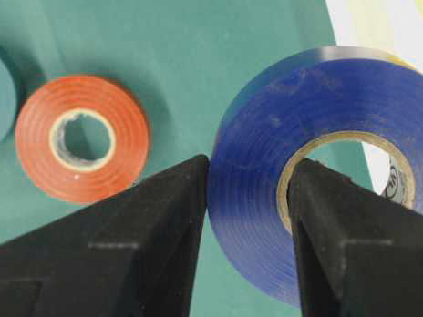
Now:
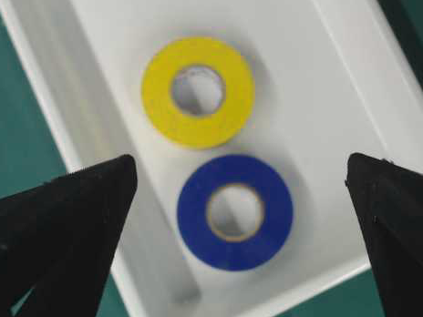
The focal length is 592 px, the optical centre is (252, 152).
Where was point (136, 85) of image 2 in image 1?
out of view
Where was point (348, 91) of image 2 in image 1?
out of view
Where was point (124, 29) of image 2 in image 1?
out of view
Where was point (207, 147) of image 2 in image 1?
out of view
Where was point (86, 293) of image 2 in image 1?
on the gripper
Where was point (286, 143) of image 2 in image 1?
out of view
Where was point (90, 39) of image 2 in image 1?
out of view
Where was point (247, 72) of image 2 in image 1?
out of view
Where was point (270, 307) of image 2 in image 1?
out of view
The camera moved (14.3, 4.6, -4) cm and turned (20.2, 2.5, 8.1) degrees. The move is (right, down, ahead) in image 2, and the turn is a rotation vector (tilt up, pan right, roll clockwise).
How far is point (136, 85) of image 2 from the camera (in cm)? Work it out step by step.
Same point in image 1: out of view, so can't triangulate
Depth by eye ≈ 40.0 cm
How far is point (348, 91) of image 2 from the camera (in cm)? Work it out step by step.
Same point in image 1: out of view, so can't triangulate
Depth by eye ≈ 41.7 cm
